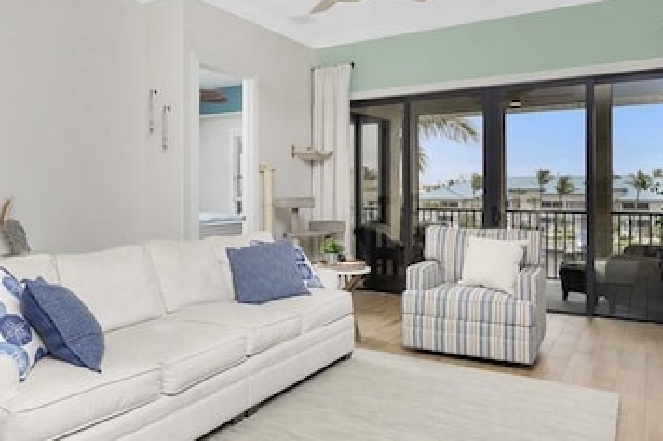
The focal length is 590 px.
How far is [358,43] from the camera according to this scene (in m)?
6.70

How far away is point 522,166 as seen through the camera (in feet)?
20.0

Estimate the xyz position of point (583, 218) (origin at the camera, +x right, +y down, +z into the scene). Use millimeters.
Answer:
(2267, -29, 5912)

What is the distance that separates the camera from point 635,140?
569 cm

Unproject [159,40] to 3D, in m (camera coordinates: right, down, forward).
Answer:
(-1.51, -1.58, 4.89)

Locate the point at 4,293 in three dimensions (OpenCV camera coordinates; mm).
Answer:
(-1351, 305, 2245)

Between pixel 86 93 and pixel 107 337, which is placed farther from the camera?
pixel 86 93

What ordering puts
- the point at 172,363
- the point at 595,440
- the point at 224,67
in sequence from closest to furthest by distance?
the point at 172,363 < the point at 595,440 < the point at 224,67

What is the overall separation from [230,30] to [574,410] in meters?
4.05

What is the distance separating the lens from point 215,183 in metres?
9.19

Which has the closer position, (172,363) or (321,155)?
(172,363)

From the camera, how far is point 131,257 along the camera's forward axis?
10.5ft

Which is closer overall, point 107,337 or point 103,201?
point 107,337

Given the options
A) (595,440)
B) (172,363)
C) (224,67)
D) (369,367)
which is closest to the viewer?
(172,363)

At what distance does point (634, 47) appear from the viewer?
5540 millimetres

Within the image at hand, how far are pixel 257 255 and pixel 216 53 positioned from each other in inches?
90.8

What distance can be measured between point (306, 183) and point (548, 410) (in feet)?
12.9

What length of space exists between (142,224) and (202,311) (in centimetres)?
195

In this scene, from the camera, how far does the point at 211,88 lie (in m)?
8.71

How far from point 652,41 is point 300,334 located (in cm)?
411

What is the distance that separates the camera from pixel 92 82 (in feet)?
14.6

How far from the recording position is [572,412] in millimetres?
3431

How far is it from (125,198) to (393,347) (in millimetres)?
2498
